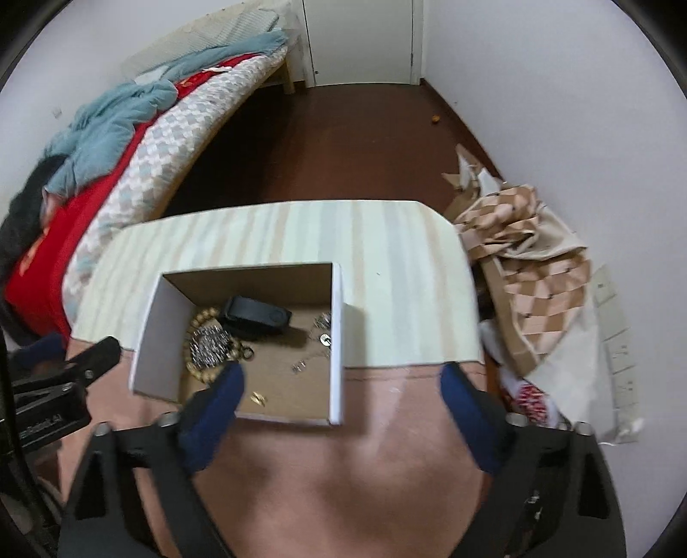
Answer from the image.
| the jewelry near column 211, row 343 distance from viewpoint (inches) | 9.9 |
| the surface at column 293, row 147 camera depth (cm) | 119.9 |
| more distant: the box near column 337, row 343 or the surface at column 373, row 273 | surface at column 373, row 273 |
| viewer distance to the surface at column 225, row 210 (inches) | 13.8 |
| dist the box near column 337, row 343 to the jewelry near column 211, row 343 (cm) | 15.6 |
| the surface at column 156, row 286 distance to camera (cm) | 21.0 |
